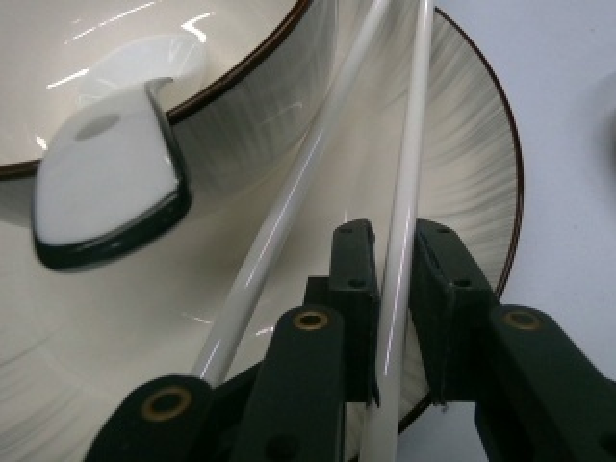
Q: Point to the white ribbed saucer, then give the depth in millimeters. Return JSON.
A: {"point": [478, 183], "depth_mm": 114}
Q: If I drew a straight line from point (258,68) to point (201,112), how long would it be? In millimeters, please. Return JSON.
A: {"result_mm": 13}
